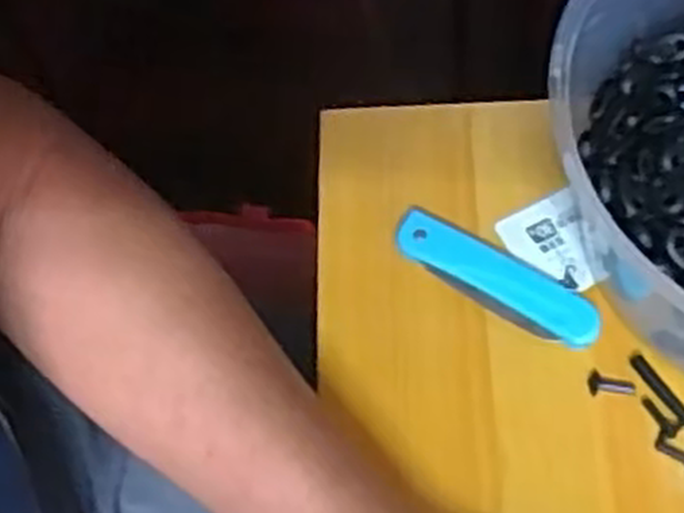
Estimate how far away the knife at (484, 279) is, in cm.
45.6
